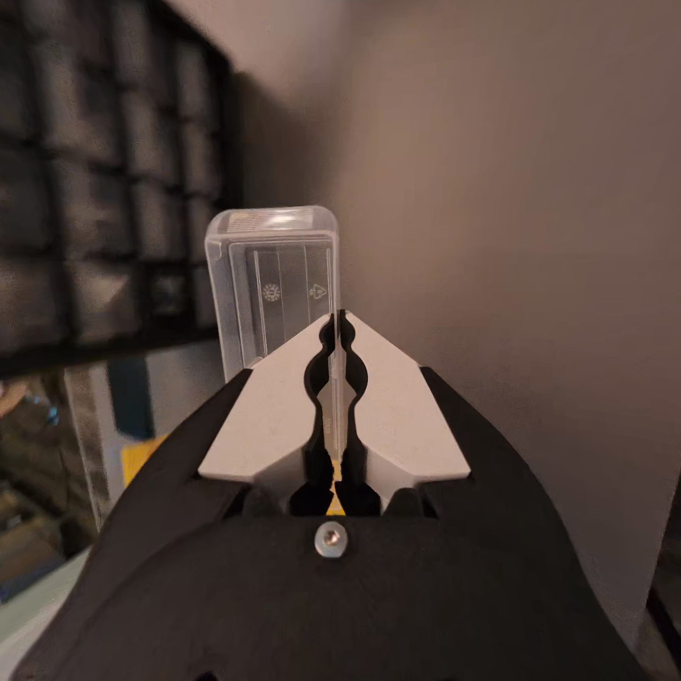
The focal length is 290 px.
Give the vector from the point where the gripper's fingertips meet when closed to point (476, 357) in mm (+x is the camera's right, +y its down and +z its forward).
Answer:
(110, 28, 77)

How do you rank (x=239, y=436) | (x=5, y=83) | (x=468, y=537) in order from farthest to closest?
(x=5, y=83) → (x=239, y=436) → (x=468, y=537)

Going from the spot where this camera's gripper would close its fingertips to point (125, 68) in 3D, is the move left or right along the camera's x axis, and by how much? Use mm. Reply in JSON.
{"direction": "left", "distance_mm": 152}

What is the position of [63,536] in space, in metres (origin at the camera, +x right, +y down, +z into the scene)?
(-2.640, 1.869, 2.725)

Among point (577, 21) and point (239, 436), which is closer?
point (239, 436)

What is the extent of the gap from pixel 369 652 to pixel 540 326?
22.5cm

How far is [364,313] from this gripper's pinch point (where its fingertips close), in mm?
116

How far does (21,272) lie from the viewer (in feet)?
0.56

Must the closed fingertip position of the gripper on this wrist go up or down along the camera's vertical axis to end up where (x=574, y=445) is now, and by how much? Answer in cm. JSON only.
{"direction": "down", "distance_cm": 9.2}

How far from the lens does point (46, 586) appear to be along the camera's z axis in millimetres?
2301

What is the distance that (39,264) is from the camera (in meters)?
0.18

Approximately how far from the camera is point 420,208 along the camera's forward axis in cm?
22.9

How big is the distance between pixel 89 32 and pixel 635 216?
0.37 m

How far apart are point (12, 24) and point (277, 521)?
288 millimetres

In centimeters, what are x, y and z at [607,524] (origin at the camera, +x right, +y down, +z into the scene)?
(19.6, 13.5, 21.0)

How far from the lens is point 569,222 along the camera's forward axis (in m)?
0.19

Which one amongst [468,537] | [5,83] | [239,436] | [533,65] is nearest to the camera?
[468,537]

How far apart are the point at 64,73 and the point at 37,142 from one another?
0.05 meters

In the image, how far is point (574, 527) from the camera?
22.0 centimetres

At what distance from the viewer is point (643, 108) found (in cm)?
16.7

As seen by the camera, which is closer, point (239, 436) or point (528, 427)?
point (239, 436)

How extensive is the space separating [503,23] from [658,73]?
9.6 cm

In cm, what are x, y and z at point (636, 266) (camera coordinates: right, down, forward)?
(18.6, -4.6, 17.9)

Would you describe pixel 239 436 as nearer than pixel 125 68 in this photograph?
Yes

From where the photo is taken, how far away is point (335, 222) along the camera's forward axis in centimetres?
12.6

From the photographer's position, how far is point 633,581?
209mm

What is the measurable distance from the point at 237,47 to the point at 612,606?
1.901 feet
